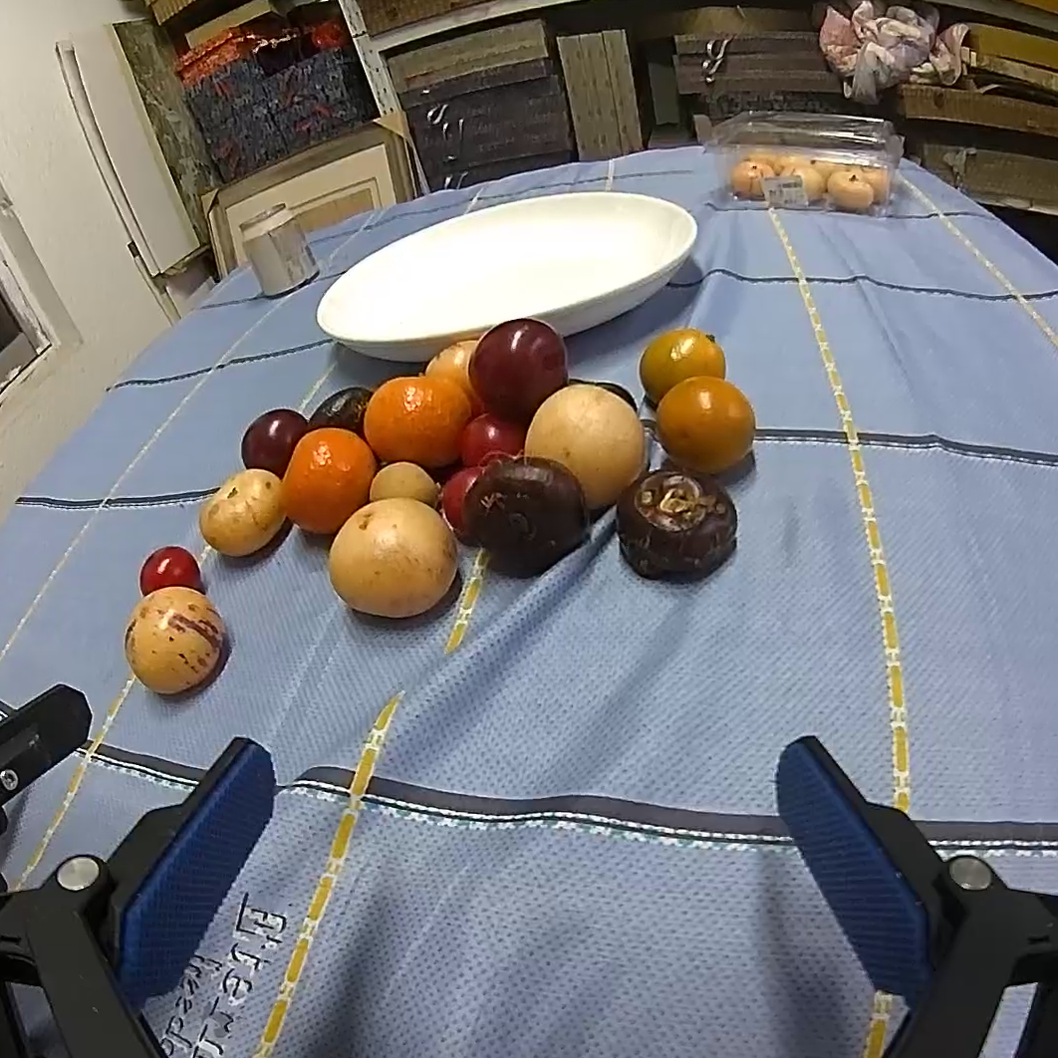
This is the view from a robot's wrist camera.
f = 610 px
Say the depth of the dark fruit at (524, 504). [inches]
7.9 inches
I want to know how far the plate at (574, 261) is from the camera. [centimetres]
40.0 centimetres
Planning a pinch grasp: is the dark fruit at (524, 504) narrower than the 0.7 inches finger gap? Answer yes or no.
no
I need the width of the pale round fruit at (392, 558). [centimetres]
4.5 centimetres
